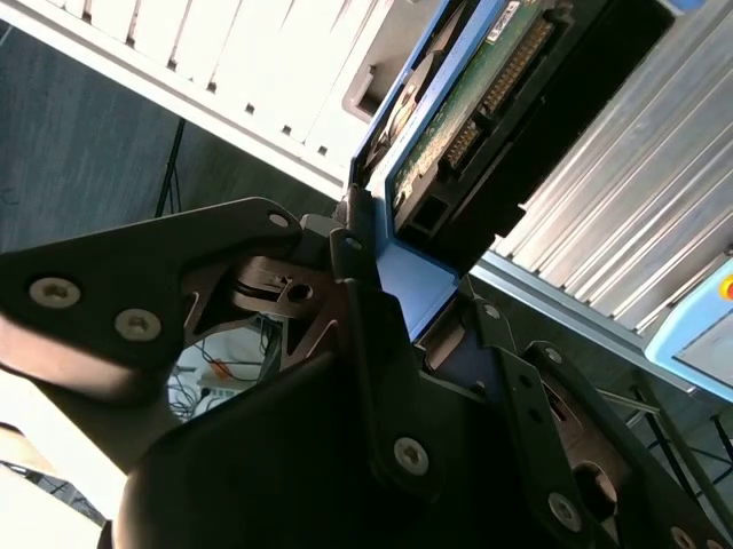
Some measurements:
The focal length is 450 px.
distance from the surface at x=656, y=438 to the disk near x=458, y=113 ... 1.85 metres
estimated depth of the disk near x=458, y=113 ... 0.12 metres
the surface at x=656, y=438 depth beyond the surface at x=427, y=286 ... 1.43 metres
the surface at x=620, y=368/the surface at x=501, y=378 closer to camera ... the surface at x=501, y=378
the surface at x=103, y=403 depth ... 0.07 metres
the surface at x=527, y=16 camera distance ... 0.10 metres
